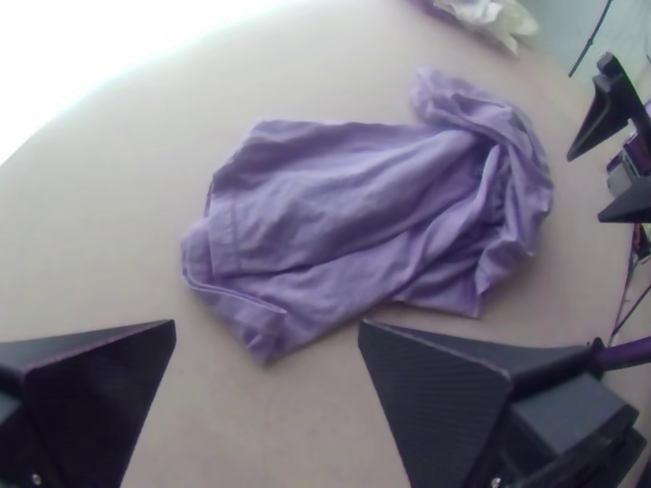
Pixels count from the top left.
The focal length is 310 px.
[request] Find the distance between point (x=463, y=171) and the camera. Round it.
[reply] 29 cm.
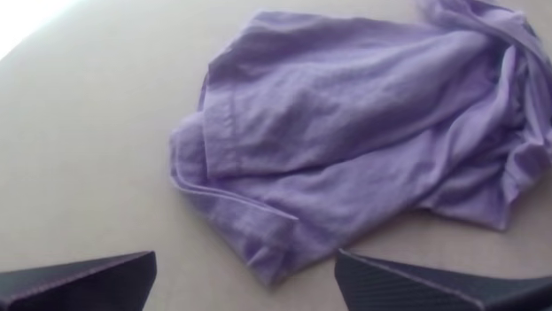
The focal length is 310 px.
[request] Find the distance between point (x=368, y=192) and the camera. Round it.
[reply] 19 cm.
